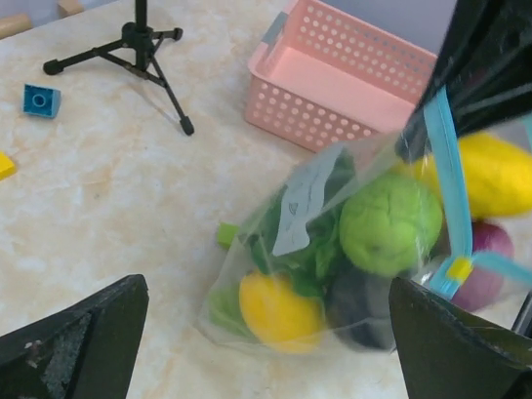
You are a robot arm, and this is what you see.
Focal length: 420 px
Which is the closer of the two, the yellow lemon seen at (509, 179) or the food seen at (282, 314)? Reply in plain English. The yellow lemon, I think.
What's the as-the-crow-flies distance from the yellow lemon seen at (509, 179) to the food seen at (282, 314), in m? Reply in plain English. They're about 0.175 meters apart.
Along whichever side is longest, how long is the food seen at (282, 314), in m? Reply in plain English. 0.076 meters or so.
